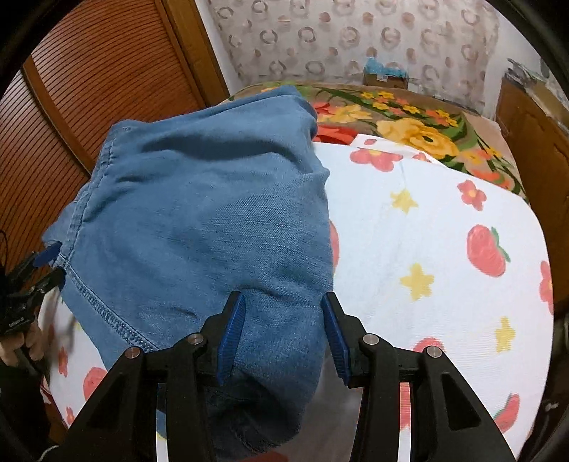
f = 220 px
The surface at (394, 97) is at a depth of 77.3 centimeters.
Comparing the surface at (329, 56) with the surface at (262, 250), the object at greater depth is the surface at (329, 56).
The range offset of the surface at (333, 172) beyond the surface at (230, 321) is 12.7 centimeters.
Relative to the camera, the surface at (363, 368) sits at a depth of 6.6 centimeters.
